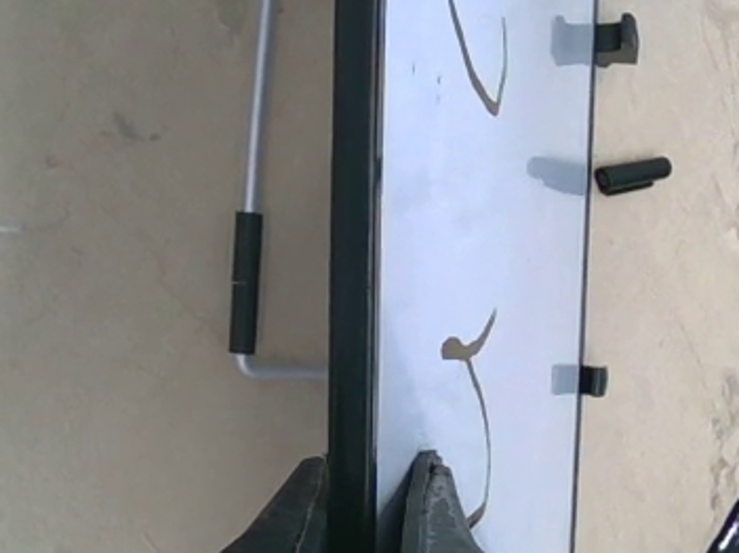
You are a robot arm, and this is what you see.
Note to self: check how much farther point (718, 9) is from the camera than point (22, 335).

Point (718, 9) sits 14.2 centimeters further back.

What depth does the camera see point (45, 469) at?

Depth: 31.7 centimeters.

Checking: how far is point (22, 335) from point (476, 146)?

That's roughly 20.3 centimeters.

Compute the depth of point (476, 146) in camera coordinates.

Point (476, 146) sits about 17.0 centimeters away.

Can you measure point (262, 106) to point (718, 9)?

The distance is about 25.2 centimeters.

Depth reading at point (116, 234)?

That's 32.5 centimeters.

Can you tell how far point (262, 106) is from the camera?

It's 34.6 centimeters away.

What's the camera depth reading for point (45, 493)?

I'd estimate 31.8 centimeters.

